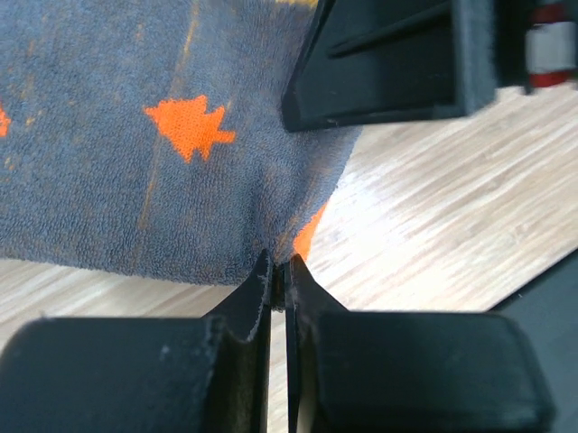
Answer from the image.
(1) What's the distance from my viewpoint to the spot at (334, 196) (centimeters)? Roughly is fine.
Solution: 18cm
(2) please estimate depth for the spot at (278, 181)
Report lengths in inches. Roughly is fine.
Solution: 6in
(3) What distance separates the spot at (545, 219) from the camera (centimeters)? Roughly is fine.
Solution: 21cm
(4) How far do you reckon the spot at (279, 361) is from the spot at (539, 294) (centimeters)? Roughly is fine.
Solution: 16cm
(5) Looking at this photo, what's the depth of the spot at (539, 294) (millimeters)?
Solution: 210mm
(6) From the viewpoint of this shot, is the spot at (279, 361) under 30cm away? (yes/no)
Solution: yes
